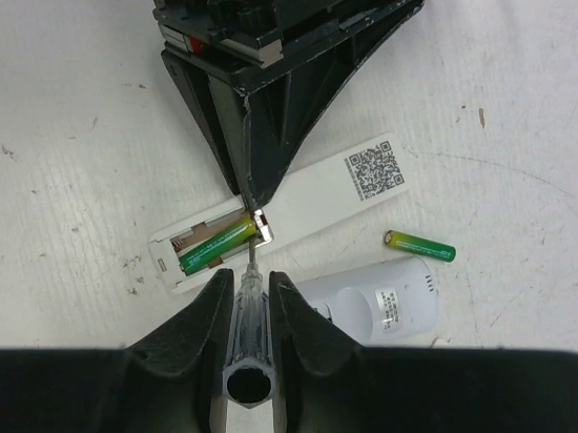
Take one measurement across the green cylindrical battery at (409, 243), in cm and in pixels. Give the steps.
Actual size ≈ 4.4 cm
Edge pixels: (384, 237), (455, 256)
Apparent size = √((455 − 384)² + (256 − 237)²) = 73 px
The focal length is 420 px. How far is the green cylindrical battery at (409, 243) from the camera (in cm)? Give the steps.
Depth = focal length × actual size ÷ apparent size = 420 × 4.4 ÷ 73 = 25.3 cm
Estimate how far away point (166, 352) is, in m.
0.077
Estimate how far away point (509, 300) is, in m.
0.264
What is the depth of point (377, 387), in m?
0.032
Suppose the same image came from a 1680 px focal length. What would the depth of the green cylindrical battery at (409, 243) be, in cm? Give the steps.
Depth = focal length × actual size ÷ apparent size = 1680 × 4.4 ÷ 73 = 101.3 cm
